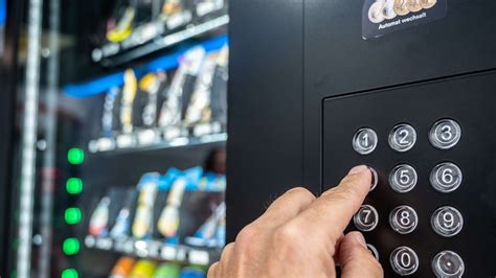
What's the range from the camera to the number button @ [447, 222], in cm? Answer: approximately 57.4 cm
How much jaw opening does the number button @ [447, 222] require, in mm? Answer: approximately 22 mm
